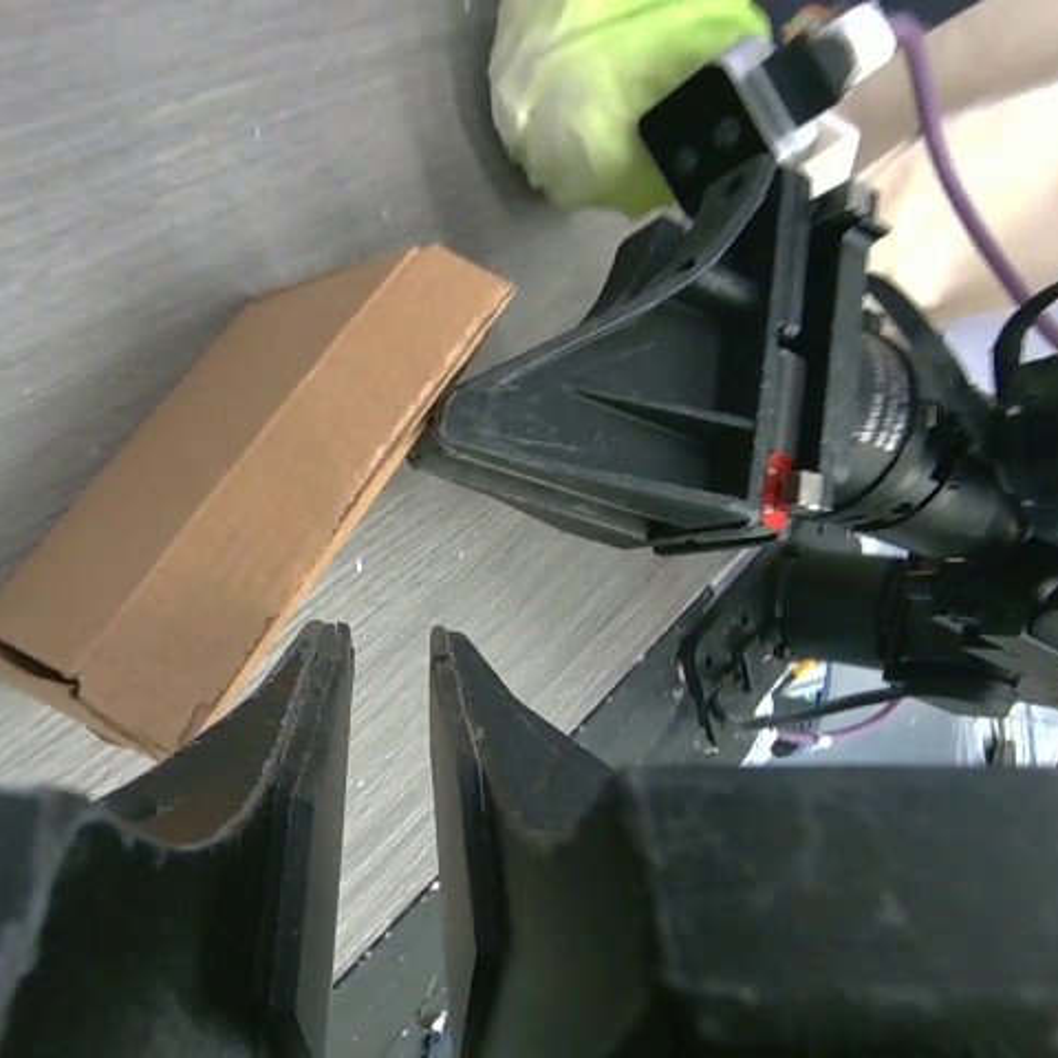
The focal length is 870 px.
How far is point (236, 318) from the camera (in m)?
0.263
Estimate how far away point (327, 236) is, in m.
0.284
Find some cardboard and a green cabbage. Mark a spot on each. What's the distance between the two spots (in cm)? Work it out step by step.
Cardboard: at (150, 605), depth ≈ 17.4 cm
Green cabbage: at (576, 71), depth ≈ 27.6 cm
Gap in the image plane ≈ 19.4 cm
Depth gap = 27.6 − 17.4 = 10.2 cm
Total distance = √(gap in the image plane² + depth gap²) = √(19.4² + 10.2²) = 21.9 cm
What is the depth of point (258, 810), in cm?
6.8
